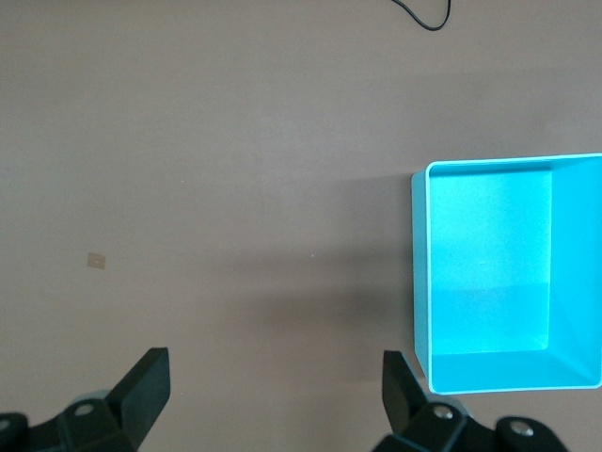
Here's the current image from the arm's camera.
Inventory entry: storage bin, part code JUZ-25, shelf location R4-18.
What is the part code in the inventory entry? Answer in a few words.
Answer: JUZ-25
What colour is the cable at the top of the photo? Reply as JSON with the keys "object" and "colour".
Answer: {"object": "cable", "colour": "black"}
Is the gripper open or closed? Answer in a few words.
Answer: It is open.
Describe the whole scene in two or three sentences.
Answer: The camera looks down at a plain greyish-beige surface with an empty bright blue bin on the right side. Two black gripper fingers reach in from the bottom edge, and a short piece of dark cable shows at the top. A small tan square mark is on the surface at the left.
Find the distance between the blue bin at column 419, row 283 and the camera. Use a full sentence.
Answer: The blue bin at column 419, row 283 is at a depth of 547 mm.
